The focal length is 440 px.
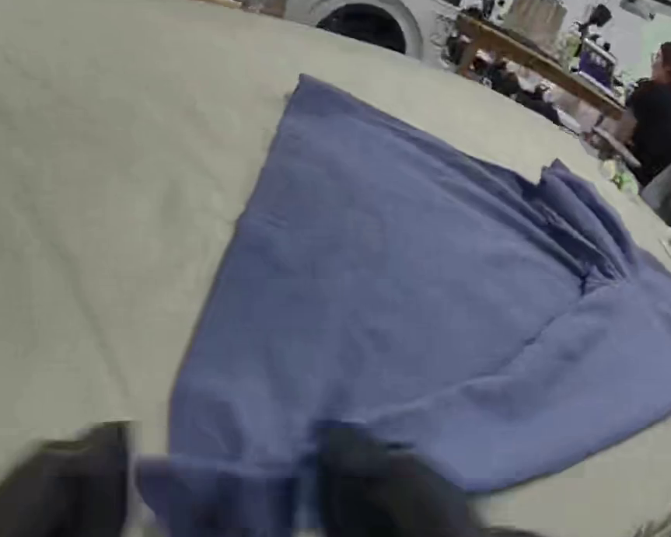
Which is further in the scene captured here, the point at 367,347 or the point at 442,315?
the point at 442,315

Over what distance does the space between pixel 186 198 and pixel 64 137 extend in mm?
96

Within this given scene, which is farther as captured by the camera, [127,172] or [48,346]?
[127,172]

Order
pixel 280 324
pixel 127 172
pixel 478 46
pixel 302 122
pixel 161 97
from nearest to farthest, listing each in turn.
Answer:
1. pixel 280 324
2. pixel 127 172
3. pixel 161 97
4. pixel 302 122
5. pixel 478 46

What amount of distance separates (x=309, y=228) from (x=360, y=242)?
34 millimetres

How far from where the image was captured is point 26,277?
0.158 metres

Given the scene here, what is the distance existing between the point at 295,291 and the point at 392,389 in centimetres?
6.8

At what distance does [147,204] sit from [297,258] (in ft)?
0.293

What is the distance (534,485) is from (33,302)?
10.07 inches

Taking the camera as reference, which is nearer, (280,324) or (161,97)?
(280,324)

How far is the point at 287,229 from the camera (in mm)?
261

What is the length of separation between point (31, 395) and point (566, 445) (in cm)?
26.1

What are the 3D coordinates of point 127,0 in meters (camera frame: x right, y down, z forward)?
(-0.338, -0.471, 0.613)

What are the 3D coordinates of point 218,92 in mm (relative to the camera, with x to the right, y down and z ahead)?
(-106, -169, 390)

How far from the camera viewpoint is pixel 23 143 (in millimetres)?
217

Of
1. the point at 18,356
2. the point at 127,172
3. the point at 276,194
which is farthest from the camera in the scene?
the point at 276,194

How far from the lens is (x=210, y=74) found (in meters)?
0.425

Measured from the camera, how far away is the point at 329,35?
0.965 metres

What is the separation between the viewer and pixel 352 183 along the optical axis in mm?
340

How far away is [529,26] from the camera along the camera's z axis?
1.491 meters

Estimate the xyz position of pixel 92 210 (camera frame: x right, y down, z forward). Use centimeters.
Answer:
(-12.6, -2.9, 20.5)

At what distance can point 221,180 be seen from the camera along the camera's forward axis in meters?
0.276

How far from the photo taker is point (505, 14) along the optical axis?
157.3 cm
